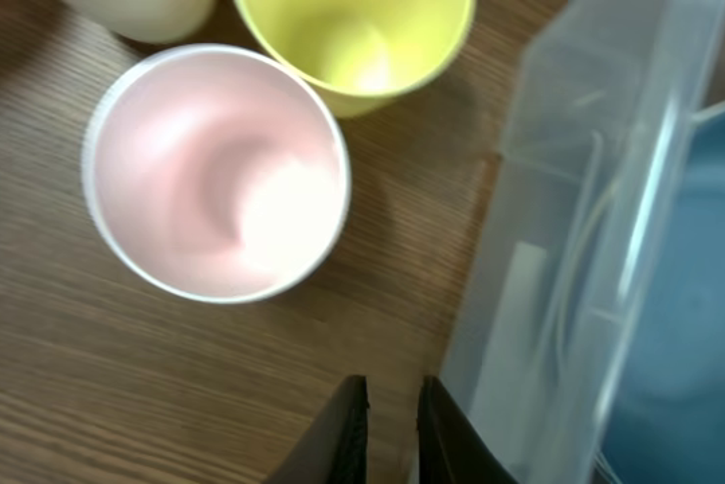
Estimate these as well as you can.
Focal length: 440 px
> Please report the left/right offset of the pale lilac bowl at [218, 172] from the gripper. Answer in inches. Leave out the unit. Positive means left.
3.3
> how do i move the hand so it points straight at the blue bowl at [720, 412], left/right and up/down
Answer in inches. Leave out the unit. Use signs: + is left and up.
[-6.9, -4.4]
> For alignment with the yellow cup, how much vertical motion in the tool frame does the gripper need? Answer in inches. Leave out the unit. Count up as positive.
2.5
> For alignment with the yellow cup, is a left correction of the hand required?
yes
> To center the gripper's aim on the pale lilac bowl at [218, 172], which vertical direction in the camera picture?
up
